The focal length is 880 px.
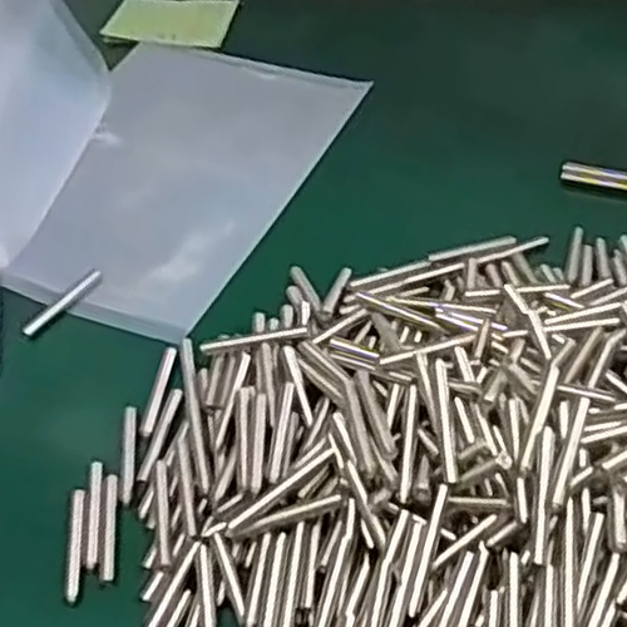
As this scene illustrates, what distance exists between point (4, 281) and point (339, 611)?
11.49 inches

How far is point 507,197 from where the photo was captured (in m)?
0.749

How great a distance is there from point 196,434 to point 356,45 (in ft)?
1.390

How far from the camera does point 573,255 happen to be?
20.02 inches

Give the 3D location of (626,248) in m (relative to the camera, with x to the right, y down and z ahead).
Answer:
(0.183, -0.037, 0.499)

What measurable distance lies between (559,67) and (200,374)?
447 millimetres

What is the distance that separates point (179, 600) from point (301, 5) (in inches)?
21.15

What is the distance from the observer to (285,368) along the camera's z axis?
45.5cm

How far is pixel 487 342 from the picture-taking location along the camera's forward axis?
0.432 metres

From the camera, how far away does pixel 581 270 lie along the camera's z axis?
0.496m

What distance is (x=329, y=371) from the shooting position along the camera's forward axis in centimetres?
44.3

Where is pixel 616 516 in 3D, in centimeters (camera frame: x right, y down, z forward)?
(12.8, 8.5, 35.3)

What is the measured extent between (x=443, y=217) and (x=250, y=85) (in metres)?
0.190

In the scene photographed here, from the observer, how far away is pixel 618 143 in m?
0.729

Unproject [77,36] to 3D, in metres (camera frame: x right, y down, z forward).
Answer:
(-0.117, -0.138, 0.473)

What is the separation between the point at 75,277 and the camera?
21.83 inches

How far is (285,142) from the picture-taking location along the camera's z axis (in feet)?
2.251
